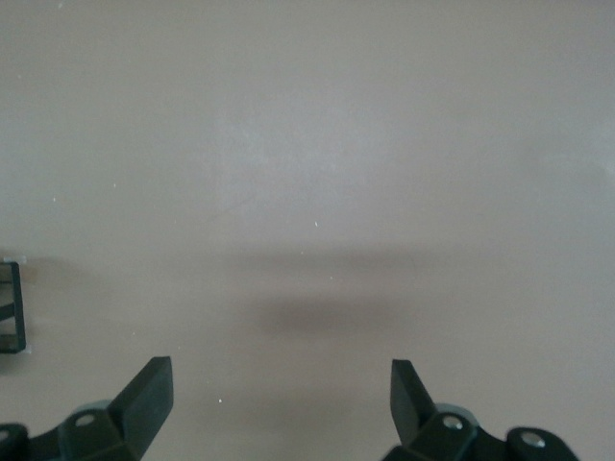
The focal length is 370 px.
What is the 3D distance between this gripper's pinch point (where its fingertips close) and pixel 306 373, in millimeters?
407

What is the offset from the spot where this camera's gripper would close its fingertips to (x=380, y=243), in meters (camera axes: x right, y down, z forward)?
(0.110, -0.044, 0.361)

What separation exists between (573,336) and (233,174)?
54.4 cm

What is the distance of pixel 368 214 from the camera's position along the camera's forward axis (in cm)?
52.1

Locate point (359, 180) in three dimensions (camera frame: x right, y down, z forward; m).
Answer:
(0.069, -0.072, 0.516)

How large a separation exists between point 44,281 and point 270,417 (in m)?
0.382

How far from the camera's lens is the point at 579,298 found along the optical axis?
533mm

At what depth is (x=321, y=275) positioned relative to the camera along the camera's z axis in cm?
52.9

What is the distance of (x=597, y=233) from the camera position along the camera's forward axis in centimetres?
52.4

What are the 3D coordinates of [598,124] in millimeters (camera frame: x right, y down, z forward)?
(399, -149, 509)

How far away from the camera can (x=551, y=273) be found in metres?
0.530

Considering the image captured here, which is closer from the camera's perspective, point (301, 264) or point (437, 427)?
point (437, 427)

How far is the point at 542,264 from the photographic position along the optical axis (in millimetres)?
528

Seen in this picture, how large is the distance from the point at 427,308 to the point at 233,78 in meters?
0.421

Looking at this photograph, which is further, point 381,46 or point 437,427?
point 381,46

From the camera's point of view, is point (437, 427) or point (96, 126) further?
point (96, 126)

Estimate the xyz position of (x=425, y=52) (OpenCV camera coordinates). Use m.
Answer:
(0.156, -0.243, 0.499)

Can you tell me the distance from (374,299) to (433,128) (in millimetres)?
253

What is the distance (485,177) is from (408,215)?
0.119m

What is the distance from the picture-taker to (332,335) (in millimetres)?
538

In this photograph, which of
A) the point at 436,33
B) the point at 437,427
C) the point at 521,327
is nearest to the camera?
the point at 437,427

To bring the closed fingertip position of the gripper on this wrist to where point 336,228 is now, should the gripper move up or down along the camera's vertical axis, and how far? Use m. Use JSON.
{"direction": "up", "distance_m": 0.065}

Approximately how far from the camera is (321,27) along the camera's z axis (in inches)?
19.53

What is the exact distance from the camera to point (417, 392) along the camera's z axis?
120 millimetres

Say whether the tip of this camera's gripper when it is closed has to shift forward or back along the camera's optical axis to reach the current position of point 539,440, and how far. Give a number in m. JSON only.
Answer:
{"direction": "back", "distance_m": 0.070}

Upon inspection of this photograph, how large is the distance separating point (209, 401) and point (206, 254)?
0.221 metres

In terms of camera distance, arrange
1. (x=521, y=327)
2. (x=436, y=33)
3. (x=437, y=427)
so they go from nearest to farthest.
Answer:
(x=437, y=427) → (x=436, y=33) → (x=521, y=327)
